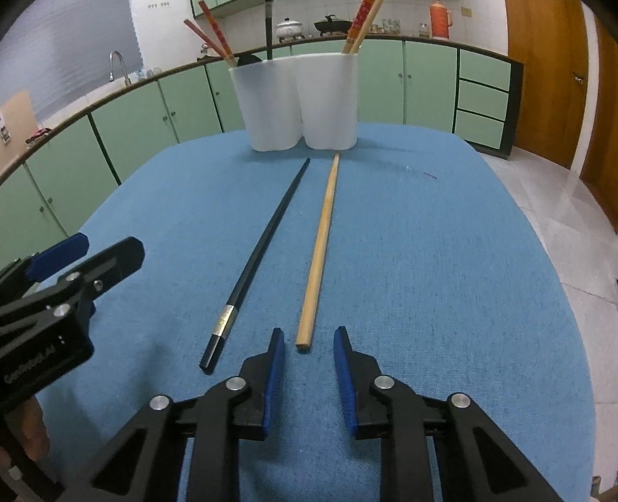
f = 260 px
| the point at (385, 248) distance from viewpoint | 0.168 metres. |
| which farther the point at (301, 268) vs the point at (369, 405) | The point at (301, 268). |
| closest between the point at (483, 235) and the point at (250, 97) | The point at (483, 235). |
| the point at (376, 317) depth from viewpoint | 0.132 metres. |
| the point at (376, 189) depth value | 0.222 metres. |
| the point at (376, 317) distance from the point at (385, 248) | 0.055 metres. |
